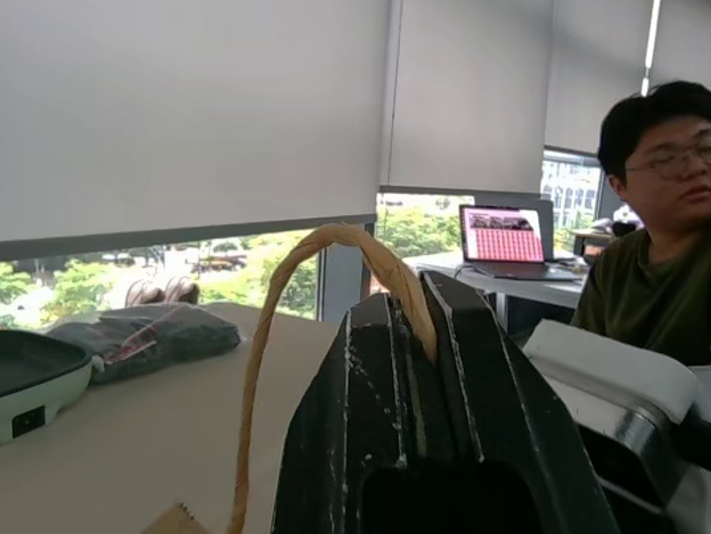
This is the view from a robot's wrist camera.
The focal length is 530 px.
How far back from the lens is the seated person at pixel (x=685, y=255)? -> By my estimate, the seated person at pixel (x=685, y=255) is 88.2 cm from the camera.
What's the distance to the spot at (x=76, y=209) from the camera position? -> The spot at (x=76, y=209) appears at a camera distance of 83.0 cm.
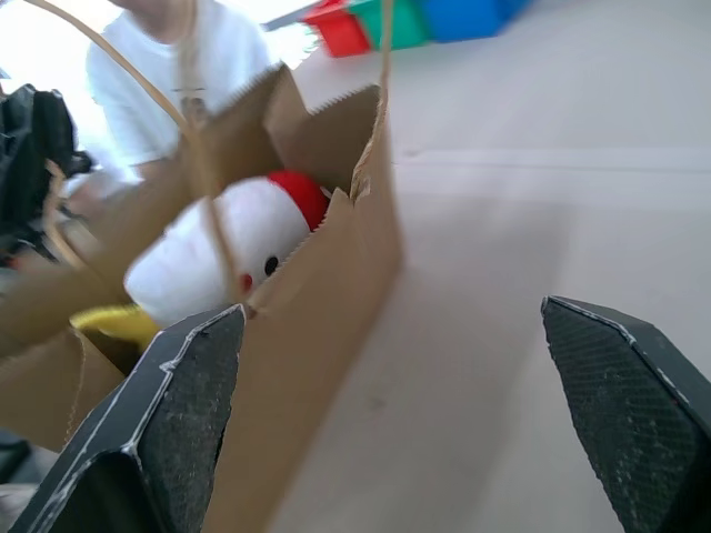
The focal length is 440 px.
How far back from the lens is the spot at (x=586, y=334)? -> By my estimate, the spot at (x=586, y=334) is 8.3 cm from the camera.
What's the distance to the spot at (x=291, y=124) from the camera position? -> The spot at (x=291, y=124) appears at a camera distance of 27.5 cm.
